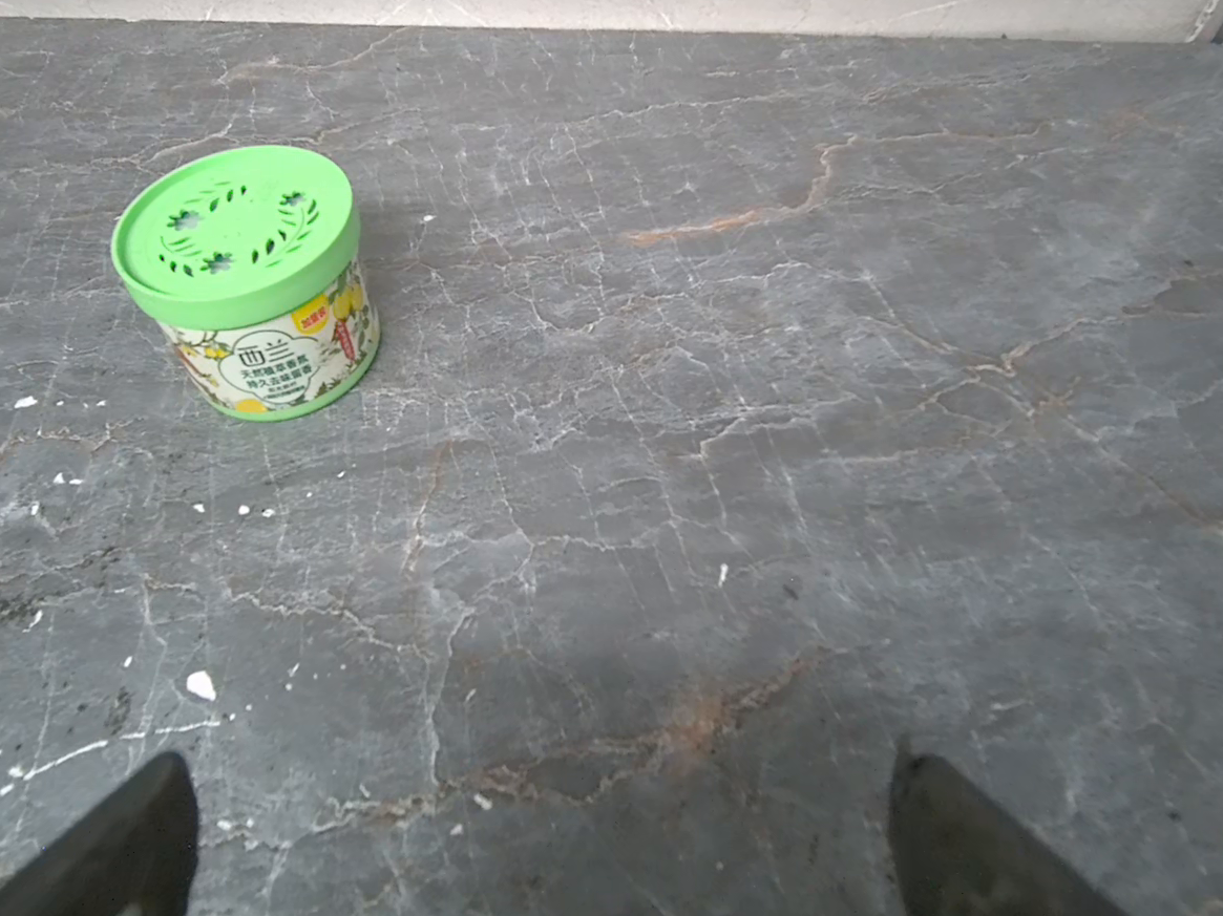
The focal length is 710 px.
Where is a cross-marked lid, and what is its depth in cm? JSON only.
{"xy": [233, 238], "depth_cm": 20.5}
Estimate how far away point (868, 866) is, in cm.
15.1
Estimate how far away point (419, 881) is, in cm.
15.1
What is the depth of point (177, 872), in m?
0.08
